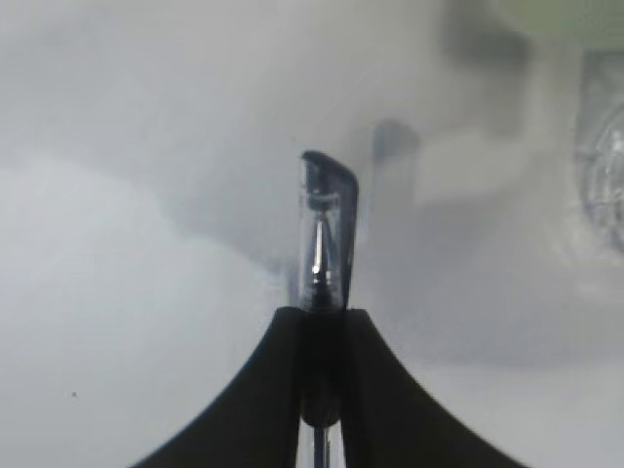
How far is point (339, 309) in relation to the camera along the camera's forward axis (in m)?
0.12

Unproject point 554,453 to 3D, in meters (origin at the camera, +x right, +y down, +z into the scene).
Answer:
(0.085, 0.083, 0.169)

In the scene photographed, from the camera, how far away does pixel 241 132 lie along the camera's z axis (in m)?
0.13

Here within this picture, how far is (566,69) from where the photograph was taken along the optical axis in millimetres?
132

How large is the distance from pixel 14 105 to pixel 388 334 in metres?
0.12

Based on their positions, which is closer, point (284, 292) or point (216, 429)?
point (216, 429)

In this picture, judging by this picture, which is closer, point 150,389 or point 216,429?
point 216,429

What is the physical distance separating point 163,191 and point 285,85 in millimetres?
45

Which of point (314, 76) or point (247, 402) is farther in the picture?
point (314, 76)

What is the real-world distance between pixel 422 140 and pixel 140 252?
0.09 meters

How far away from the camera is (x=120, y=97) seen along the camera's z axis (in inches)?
5.02

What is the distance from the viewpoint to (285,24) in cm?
12.5

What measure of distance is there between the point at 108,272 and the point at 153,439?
2.32 inches

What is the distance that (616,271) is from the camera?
5.94 inches

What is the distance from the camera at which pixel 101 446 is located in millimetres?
157

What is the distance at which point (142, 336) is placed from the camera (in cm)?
14.7

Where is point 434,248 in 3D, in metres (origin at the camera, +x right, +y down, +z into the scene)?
(0.037, 0.009, 0.145)
